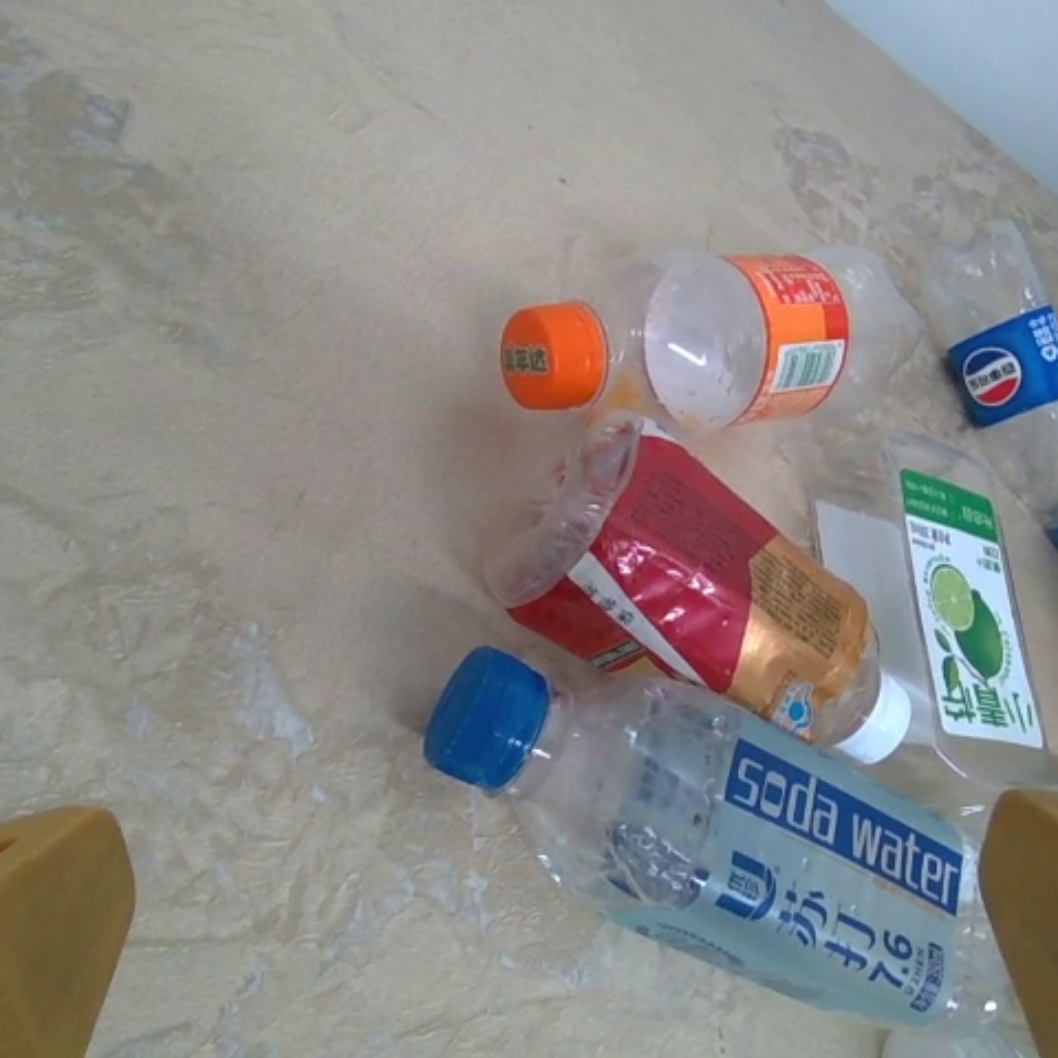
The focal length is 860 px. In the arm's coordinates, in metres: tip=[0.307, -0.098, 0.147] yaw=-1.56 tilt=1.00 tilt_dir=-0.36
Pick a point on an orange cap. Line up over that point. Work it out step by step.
Orange cap: at (552, 342)
Going straight down, the gripper lands at: (258, 884)
Gap right in the image ~ 0.048 m
Gap up in the image ~ 0.139 m
Image right, in the arm's axes = (cos(yaw), sin(yaw)) = (cos(-1.56), sin(-1.56)) = (0.011, -1.000)
Image up, in the arm's axes = (-sin(yaw), cos(yaw)) = (1.000, 0.011)
Move = gap right * image right + gap up * image up = 0.048 * (0.011, -1.000) + 0.139 * (1.000, 0.011) = (0.140, -0.046) m
Goal = tip + move = (0.307, -0.098) + (0.140, -0.046) = (0.447, -0.144) m
Length of the move = sqrt(0.140**2 + (-0.046)**2) = 0.147 m
Lined up already (within 0.02 m)? 0.147 >= 0.02, so no
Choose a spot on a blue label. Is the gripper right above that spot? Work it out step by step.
Blue label: at (1012, 369)
Going straight down, the gripper lands at: (258, 884)
Gap right in the image ~ 0.286 m
Gap up in the image ~ 0.220 m
Image right, in the arm's axes = (cos(yaw), sin(yaw)) = (cos(-1.56), sin(-1.56)) = (0.011, -1.000)
Image up, in the arm's axes = (-sin(yaw), cos(yaw)) = (1.000, 0.011)
Move = gap right * image right + gap up * image up = 0.286 * (0.011, -1.000) + 0.220 * (1.000, 0.011) = (0.223, -0.284) m
Goal = tip + move = (0.307, -0.098) + (0.223, -0.284) = (0.530, -0.382) m
Length of the move = sqrt(0.223**2 + (-0.284)**2) = 0.361 m
Lined up (within 0.02 m)? 0.361 >= 0.02, so no
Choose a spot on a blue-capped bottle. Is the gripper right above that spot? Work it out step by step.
Blue-capped bottle: at (997, 325)
Going straight down, the gripper lands at: (258, 884)
Gap right in the image ~ 0.280 m
Gap up in the image ~ 0.240 m
Image right, in the arm's axes = (cos(yaw), sin(yaw)) = (cos(-1.56), sin(-1.56)) = (0.011, -1.000)
Image up, in the arm's axes = (-sin(yaw), cos(yaw)) = (1.000, 0.011)
Move = gap right * image right + gap up * image up = 0.280 * (0.011, -1.000) + 0.240 * (1.000, 0.011) = (0.243, -0.277) m
Goal = tip + move = (0.307, -0.098) + (0.243, -0.277) = (0.550, -0.375) m
Length of the move = sqrt(0.243**2 + (-0.277)**2) = 0.368 m
Lined up (within 0.02 m)? 0.368 >= 0.02, so no
